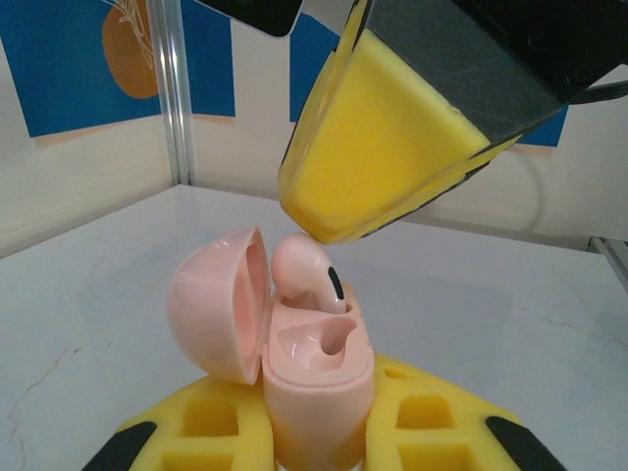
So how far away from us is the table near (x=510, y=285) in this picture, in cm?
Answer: approx. 44.3 centimetres
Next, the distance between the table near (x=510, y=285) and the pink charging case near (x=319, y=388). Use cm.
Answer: approx. 44.4 centimetres
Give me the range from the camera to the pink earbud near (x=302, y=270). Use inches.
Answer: approx. 3.1 inches
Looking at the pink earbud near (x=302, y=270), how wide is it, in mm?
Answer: approx. 12 millimetres
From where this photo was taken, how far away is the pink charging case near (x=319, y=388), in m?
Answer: approx. 0.061 metres
